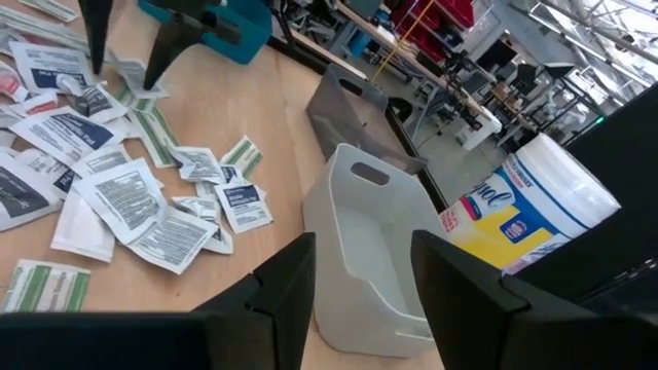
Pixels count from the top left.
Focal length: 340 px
Prompt: If you had to nudge the green-striped strip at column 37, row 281 into the gripper's reach, which direction, right or left, in the camera frame would you nudge it?
Response: right

Prompt: Which edge of the image, left or right, is the gripper closer to than the green-striped strip is?
Response: right

Prompt: If a background remover erased everything farther away than the nearer of the green-striped strip and the small white packet at column 248, row 214, would the green-striped strip be erased?
Response: no

